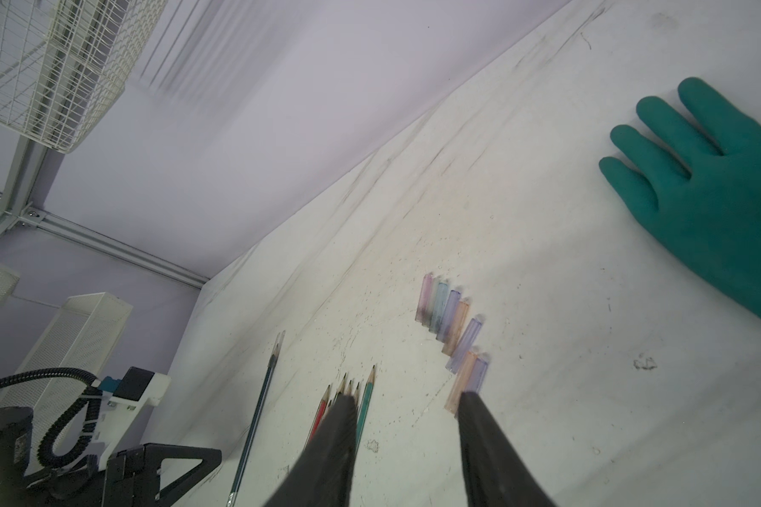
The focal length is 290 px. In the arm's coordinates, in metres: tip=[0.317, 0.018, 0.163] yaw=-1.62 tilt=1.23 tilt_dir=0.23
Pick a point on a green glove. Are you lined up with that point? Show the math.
Green glove: at (722, 197)
Going straight down, the gripper lands at: (542, 450)
Error right in the picture ≈ 0.145 m
Error up in the picture ≈ 0.112 m
Picture right, in the arm's axes = (cos(yaw), sin(yaw)) = (cos(-1.62), sin(-1.62)) = (-0.049, -0.999)
Picture up, in the arm's axes = (-sin(yaw), cos(yaw)) = (0.999, -0.049)
Move = error right · picture right + error up · picture up = 0.145 · (-0.049, -0.999) + 0.112 · (0.999, -0.049) = (0.105, -0.150) m
Goal = tip + move = (0.317, 0.018) + (0.105, -0.150) = (0.422, -0.132) m
Length of the move = √(0.105² + (-0.150)²) = 0.183 m
Lined up (within 0.02 m)? 0.183 ≥ 0.02, so no
